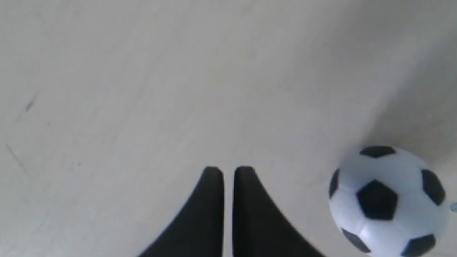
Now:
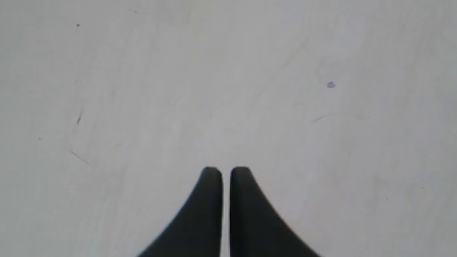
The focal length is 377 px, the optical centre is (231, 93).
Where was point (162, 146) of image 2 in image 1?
[141, 192]
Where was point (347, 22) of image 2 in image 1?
out of view
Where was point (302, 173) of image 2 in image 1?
out of view
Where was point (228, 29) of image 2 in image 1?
[314, 51]
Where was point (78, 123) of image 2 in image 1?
[27, 111]
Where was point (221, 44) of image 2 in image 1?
[291, 73]
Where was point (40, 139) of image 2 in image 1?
out of view
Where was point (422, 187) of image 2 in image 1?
out of view
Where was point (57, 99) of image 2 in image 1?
[5, 64]
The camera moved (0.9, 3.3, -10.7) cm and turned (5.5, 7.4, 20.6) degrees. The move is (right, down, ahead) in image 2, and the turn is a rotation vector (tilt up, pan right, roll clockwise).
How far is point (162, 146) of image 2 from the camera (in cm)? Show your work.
Same point in image 1: (141, 192)
Lens distortion: small
Without the rotation = (141, 192) rotated by (-5.5, -7.4, -20.6) degrees = (136, 272)
Shift in y = 272 − 146 = 126 px
Pixels from centre = 272 − 93 = 179 px
Depth = (focal length × move down − pixels from centre × move ahead) ÷ shift = (377 × 3.3 − 179 × (-10.7)) ÷ 126 = (1244.1 − (-1915.3)) ÷ 126 = 3159.4 ÷ 126 = 25.1 cm
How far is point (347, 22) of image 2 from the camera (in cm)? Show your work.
Same point in image 1: out of view, so can't triangulate
Estimated depth ≈ 25.0 cm
